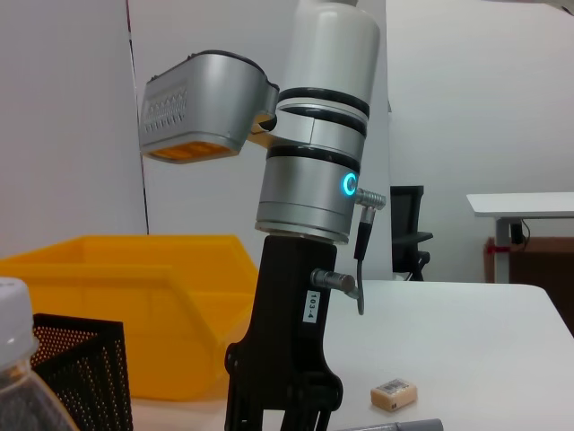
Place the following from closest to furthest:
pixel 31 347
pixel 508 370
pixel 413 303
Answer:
1. pixel 31 347
2. pixel 508 370
3. pixel 413 303

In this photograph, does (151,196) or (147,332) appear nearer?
(147,332)

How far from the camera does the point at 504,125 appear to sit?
2620mm

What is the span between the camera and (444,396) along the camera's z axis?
1.489 ft

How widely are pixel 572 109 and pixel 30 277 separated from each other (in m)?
2.645

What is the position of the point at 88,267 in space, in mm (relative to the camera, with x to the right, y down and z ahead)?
(-159, 41, 455)

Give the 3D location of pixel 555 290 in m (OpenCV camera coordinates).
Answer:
(1.100, 0.290, 2.211)

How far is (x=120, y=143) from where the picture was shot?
84.6 centimetres

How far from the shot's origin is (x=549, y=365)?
19.67 inches

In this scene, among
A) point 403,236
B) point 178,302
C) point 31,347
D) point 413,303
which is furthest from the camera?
point 403,236

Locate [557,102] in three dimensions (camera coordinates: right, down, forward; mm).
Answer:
(1277, -534, 2552)

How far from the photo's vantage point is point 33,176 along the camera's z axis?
0.670 meters

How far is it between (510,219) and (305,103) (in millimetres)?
2064

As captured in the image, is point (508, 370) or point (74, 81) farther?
point (74, 81)

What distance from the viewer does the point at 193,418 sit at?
44.2 cm

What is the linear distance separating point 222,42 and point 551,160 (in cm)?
221.6

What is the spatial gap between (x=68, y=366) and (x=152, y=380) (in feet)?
0.612

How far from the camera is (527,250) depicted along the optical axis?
222.7 cm

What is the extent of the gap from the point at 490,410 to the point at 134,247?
374 millimetres

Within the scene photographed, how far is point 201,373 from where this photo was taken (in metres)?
0.450

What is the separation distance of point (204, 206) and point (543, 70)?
7.291ft

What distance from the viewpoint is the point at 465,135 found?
2.670 m

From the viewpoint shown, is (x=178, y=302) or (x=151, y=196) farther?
(x=151, y=196)
